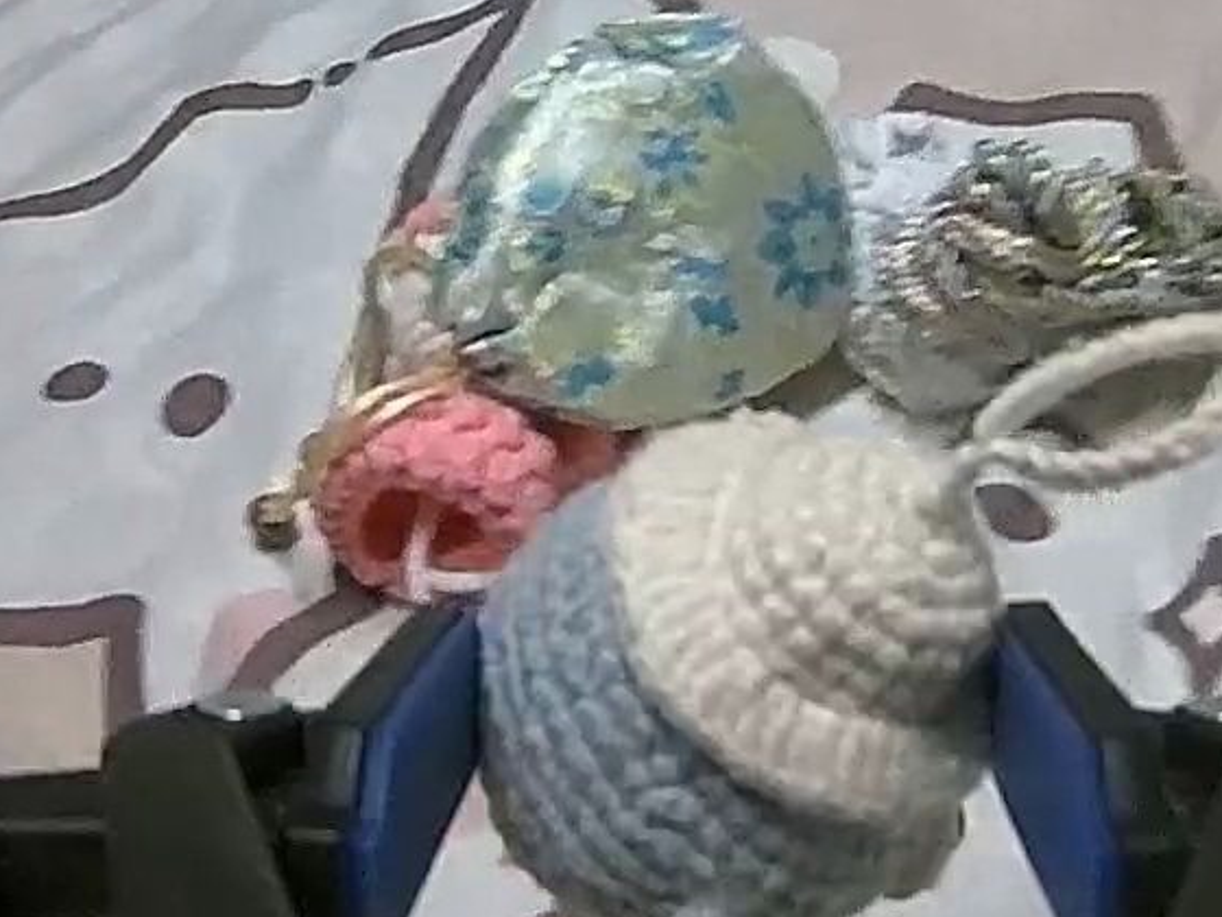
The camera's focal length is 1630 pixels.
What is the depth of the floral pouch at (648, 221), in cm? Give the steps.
Physical span ≈ 9.2 cm
Edge pixels: (434, 261), (840, 187)
Apparent span = √((840 - 434)² + (261 - 187)²) = 413 px
Depth = focal length × physical span / apparent span = 1630 × 9.2 / 413 = 36.3 cm
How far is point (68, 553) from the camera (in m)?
0.370
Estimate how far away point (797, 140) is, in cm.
36.0
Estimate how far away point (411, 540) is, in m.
0.335
